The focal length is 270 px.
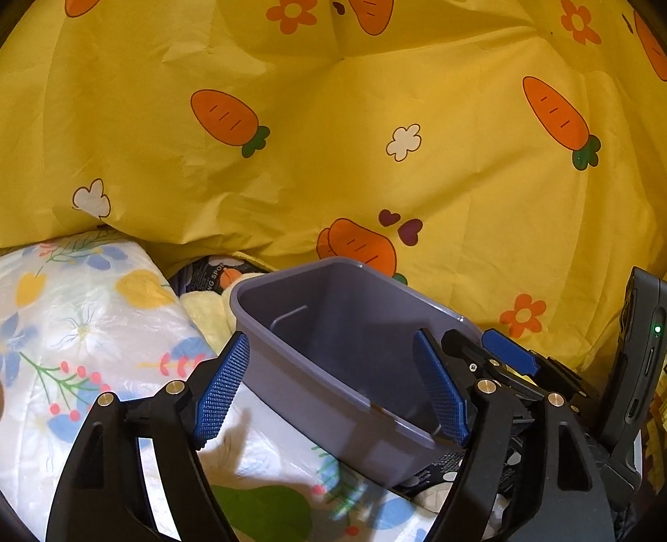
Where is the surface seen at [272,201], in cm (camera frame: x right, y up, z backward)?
(-12.4, 14.0, -51.3)

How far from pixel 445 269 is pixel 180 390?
0.434 m

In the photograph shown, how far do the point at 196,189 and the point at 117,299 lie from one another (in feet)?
0.811

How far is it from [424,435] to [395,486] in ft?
0.306

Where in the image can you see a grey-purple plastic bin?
(291, 338)

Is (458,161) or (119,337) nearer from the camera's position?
(119,337)

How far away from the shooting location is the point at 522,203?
32.0 cm

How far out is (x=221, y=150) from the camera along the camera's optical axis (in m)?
0.391

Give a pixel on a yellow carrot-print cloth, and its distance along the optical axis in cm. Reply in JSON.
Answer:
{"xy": [335, 142], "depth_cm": 45.0}

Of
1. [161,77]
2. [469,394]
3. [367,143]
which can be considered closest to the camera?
[469,394]

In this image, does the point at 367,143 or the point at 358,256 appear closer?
the point at 367,143

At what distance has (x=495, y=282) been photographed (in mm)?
378

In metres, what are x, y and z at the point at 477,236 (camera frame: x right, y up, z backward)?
(0.231, 0.055, -0.378)

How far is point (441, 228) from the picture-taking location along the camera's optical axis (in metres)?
0.411

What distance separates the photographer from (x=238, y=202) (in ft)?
1.564

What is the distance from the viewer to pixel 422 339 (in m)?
0.101

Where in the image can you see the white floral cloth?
(73, 316)

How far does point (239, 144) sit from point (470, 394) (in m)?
0.472

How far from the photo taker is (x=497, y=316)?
15.20 inches

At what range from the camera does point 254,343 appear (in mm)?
196
